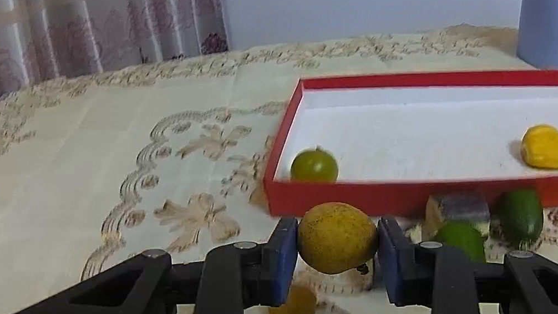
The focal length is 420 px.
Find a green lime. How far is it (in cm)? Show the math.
Location: (314, 166)
Endpoints: (291, 164), (337, 166)
Size in pixels = √((337 - 291)² + (166 - 164)²) = 46 px
True size ≈ 3.4 cm
Depth = focal length · true size / size in pixels = 420 · 3.4 / 46 = 31.0 cm
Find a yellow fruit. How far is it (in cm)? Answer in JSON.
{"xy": [544, 147], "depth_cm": 31.4}
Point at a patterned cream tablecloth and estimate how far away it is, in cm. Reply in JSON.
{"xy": [91, 146], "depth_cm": 40.2}
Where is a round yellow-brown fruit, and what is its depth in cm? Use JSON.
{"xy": [338, 237], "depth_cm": 13.0}
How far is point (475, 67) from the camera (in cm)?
54.4
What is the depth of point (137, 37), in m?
1.10
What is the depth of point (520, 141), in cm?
35.8
